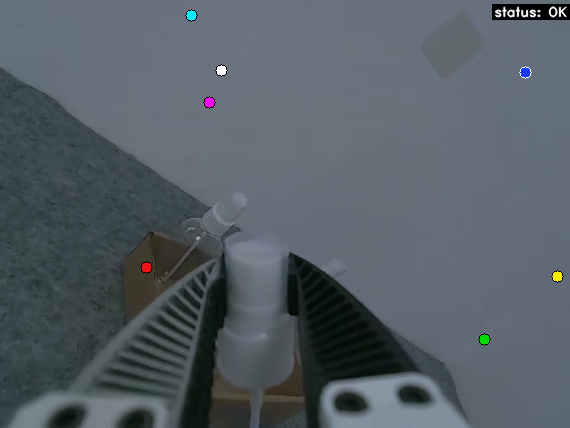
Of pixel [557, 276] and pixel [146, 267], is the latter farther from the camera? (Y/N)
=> N
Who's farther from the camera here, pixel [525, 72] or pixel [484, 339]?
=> pixel [484, 339]
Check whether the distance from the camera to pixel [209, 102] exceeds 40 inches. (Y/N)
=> N
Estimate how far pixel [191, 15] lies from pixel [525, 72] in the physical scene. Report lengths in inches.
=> 15.6 inches
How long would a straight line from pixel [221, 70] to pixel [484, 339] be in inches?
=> 27.2 inches
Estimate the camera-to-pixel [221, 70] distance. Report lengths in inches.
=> 18.4 inches
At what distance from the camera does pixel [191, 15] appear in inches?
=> 17.1 inches
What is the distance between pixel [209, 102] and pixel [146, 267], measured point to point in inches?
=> 9.0 inches
